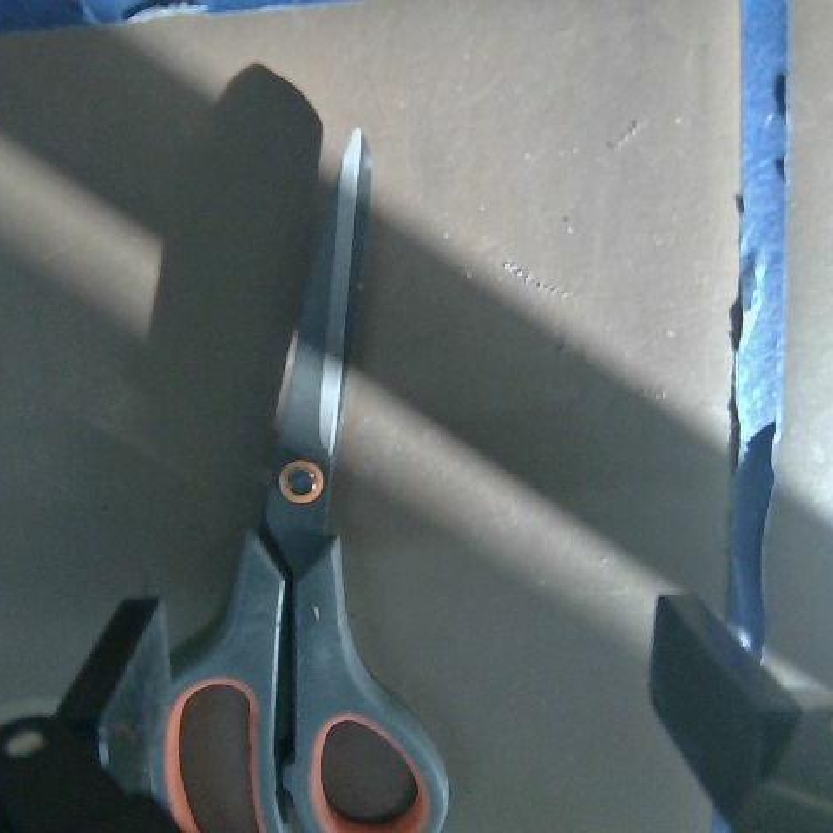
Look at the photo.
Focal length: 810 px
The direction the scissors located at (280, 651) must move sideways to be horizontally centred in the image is right.
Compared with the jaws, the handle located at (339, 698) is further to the left in the image.
